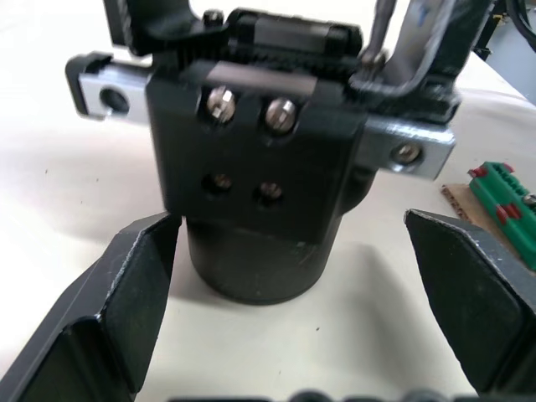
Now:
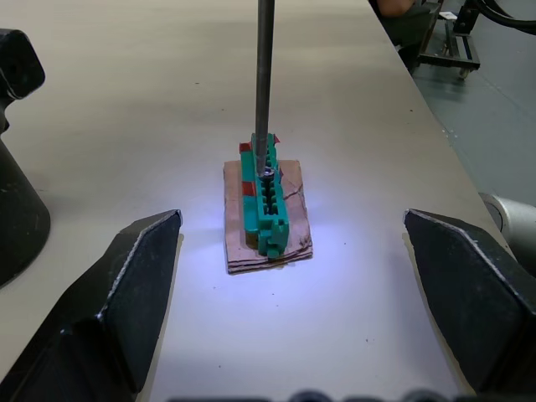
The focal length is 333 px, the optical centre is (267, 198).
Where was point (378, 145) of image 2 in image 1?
out of view
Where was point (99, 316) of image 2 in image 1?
on the gripper
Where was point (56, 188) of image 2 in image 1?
hidden
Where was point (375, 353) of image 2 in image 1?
out of view
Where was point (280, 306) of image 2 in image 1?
out of view
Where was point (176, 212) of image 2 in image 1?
on the gripper
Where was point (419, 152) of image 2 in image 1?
out of view
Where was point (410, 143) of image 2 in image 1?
out of view
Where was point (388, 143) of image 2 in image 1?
out of view
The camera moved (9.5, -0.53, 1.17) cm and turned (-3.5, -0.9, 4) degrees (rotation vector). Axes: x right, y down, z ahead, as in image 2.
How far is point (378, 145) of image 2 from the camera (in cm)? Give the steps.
Match in image 1: out of view, so can't triangulate
Depth ≈ 14.8 cm
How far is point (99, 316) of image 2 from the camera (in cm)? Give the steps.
Match in image 1: it moves with the camera, so can't triangulate
Depth ≈ 5.7 cm
